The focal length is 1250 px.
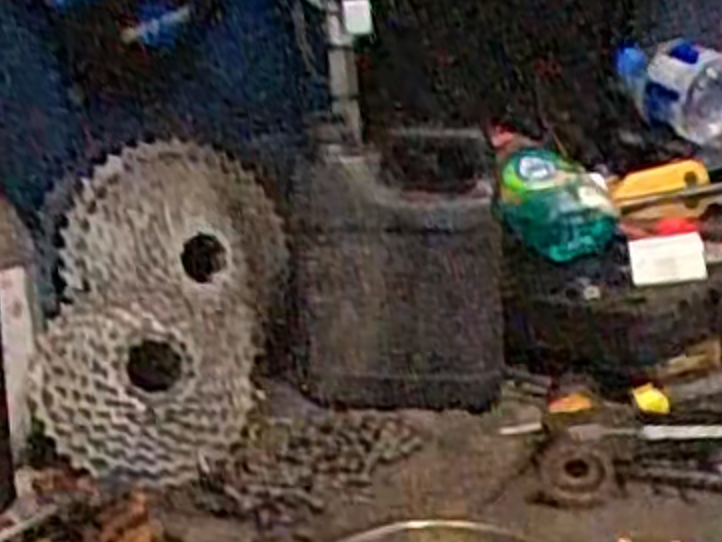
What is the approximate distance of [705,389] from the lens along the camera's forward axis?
80.7 cm

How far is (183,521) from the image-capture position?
68.8cm

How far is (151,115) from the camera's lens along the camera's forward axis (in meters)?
0.811

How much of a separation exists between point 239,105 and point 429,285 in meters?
0.169

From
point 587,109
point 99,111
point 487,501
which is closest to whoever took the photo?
point 487,501

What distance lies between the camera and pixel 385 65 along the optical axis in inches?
33.85

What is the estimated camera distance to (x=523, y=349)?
0.842 meters

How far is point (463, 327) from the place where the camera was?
0.832 meters

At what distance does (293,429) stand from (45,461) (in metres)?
0.147

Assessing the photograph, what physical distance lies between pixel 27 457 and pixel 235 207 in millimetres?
213

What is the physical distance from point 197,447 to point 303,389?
126 mm

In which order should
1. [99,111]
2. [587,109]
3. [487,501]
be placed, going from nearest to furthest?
[487,501], [99,111], [587,109]

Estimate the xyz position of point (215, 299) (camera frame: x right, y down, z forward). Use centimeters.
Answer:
(-9.3, 1.8, 80.2)

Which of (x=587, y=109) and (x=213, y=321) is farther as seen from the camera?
(x=587, y=109)

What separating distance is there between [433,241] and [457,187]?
43mm

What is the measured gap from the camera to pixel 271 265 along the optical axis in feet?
2.754

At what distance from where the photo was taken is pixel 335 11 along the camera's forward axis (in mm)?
843

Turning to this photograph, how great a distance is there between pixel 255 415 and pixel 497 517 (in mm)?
171

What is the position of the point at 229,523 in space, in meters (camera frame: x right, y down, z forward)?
(-0.072, 0.138, 0.688)

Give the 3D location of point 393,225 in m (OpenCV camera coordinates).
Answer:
(0.020, -0.029, 0.785)

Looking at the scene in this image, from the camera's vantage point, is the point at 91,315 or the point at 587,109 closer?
the point at 91,315

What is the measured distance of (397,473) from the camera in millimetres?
741
